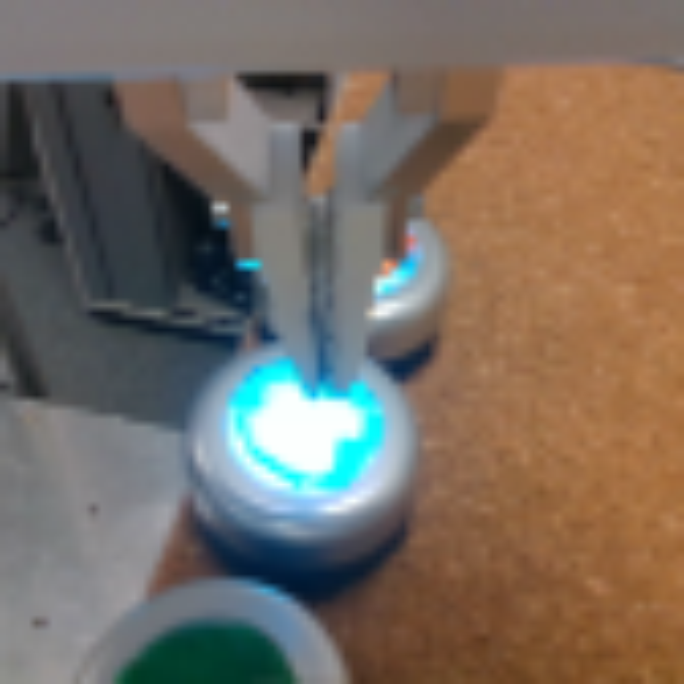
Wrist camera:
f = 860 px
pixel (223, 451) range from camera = 23.6 centimetres
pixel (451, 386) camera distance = 30.3 centimetres
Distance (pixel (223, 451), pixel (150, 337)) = 161.5 centimetres
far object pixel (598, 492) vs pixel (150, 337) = pixel (150, 337)
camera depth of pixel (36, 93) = 142.8 centimetres
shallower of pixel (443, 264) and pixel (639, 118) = pixel (443, 264)
